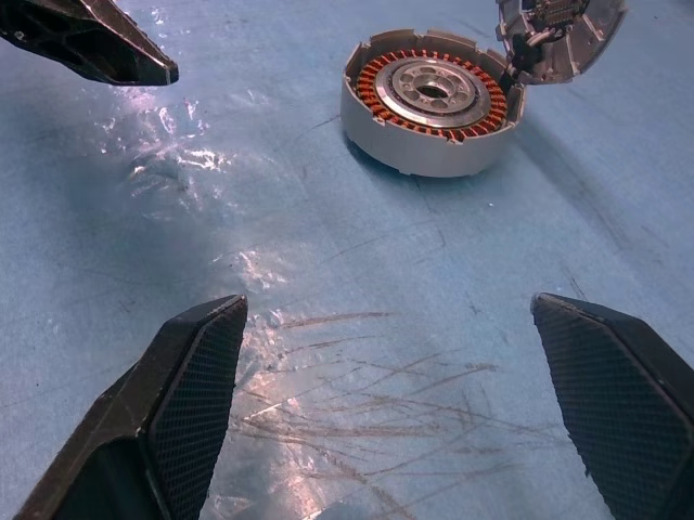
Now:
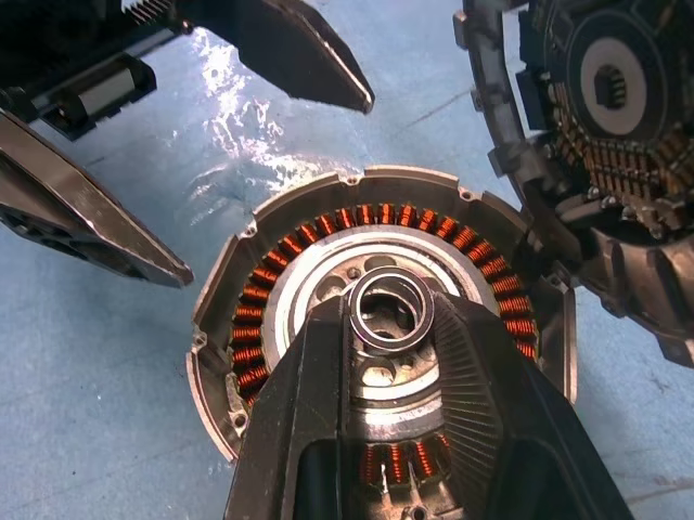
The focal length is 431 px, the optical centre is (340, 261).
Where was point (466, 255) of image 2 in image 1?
moved
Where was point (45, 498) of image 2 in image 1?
[11, 404]
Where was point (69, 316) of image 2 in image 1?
[22, 268]
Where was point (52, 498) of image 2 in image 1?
[18, 404]
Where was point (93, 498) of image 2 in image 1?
[56, 402]
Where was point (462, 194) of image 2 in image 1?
moved
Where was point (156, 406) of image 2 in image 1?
[107, 334]
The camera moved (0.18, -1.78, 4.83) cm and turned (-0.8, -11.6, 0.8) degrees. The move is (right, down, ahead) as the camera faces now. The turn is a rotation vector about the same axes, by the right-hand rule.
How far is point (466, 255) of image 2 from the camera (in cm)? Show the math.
Same point in image 1: it moved, so can't triangulate
Estimated depth ≈ 11.6 cm
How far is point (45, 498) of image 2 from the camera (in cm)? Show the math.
Same point in image 1: (11, 404)
Lens distortion: small
Corrected for the turn = (11, 404) rotated by (0.8, 11.6, -0.8) degrees = (135, 385)
Parallax in y = 385 − 498 = -113 px
Pixels from centre = 385 − 261 = 124 px
Depth = (focal length × move down − pixels from centre × move ahead) / parallax = (431 × (-1.78) − 124 × 4.83) / (-113) = (-767.18 − 598.92) / (-113) = -1366.1 / (-113) = 12.1 cm
